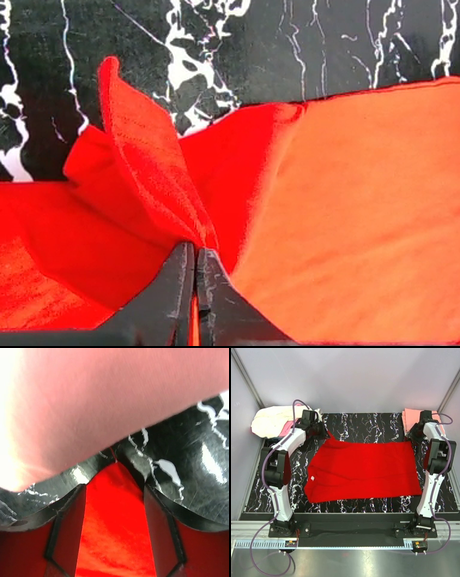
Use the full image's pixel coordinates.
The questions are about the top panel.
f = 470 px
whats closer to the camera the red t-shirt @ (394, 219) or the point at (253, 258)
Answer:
The point at (253, 258).
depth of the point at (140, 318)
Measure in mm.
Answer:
About 85 millimetres.
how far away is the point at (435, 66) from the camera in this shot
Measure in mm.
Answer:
About 361 millimetres.
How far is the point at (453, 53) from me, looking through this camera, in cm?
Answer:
About 37.0 centimetres.
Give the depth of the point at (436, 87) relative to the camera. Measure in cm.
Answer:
About 36.1 centimetres.
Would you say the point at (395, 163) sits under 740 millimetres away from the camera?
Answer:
Yes.
